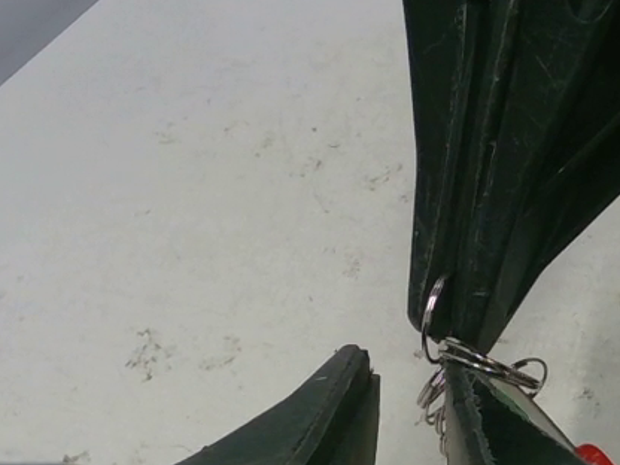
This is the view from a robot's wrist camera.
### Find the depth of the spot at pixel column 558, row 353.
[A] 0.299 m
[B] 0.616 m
[A]

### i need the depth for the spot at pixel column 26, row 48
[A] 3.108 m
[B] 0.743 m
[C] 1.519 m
[B]

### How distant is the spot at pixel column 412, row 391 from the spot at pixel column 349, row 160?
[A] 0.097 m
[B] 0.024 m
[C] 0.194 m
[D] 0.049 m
[C]

